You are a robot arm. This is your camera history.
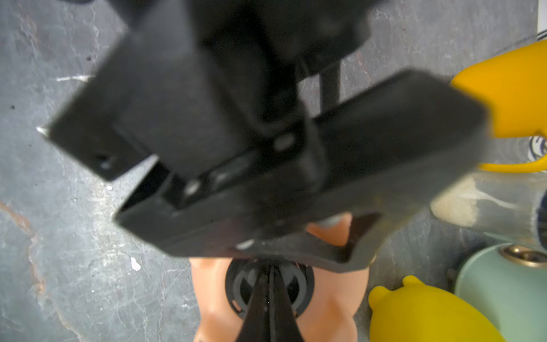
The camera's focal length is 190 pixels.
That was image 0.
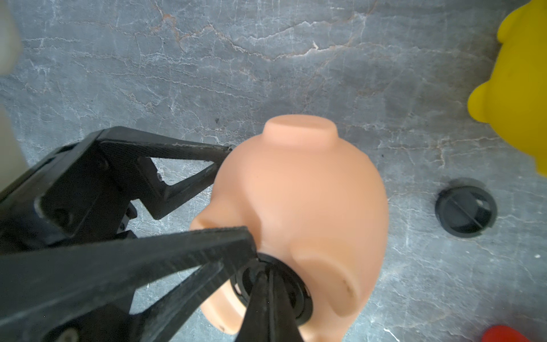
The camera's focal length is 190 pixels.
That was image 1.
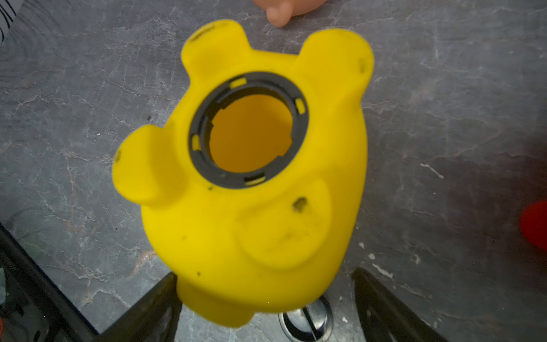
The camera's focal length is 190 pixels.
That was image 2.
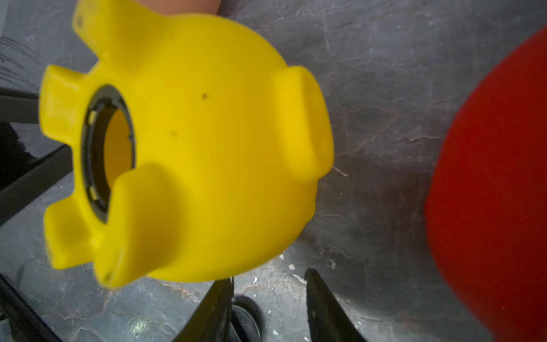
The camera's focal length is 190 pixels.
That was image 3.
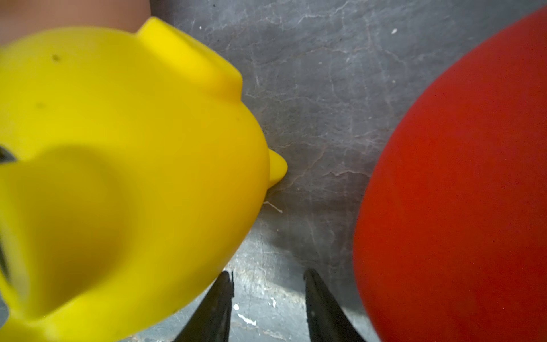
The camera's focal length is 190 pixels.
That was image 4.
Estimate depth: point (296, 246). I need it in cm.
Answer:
12.2 cm
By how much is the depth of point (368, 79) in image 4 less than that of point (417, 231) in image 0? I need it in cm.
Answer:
12.3 cm
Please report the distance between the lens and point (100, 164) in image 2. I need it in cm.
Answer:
20.8 cm
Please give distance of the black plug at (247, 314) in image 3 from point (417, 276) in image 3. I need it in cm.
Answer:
11.4 cm
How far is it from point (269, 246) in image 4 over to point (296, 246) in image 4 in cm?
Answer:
1.8 cm
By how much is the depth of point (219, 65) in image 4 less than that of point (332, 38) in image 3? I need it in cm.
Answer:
7.1 cm
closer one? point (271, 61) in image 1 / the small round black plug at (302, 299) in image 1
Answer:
The small round black plug at (302, 299) in image 1
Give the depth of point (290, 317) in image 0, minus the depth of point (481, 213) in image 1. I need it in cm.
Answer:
-7.8 cm
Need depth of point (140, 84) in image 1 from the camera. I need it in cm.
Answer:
20.6 cm
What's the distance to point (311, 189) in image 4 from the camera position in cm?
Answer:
12.1 cm
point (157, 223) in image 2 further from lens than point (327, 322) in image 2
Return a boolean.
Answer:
False
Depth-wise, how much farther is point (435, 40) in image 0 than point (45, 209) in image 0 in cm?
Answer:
7.8 cm
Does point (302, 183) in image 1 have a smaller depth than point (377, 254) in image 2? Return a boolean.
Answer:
True
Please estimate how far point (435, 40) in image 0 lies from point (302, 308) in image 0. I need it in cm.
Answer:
30.5 cm
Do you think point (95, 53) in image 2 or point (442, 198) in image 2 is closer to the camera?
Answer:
Point (442, 198) in image 2
